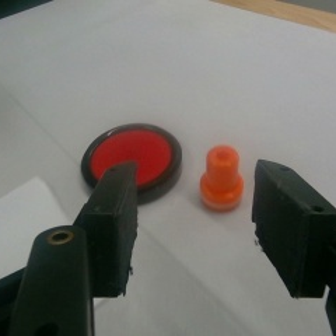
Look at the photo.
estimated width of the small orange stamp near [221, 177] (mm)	25
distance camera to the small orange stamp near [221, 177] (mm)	174
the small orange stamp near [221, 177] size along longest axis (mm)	40
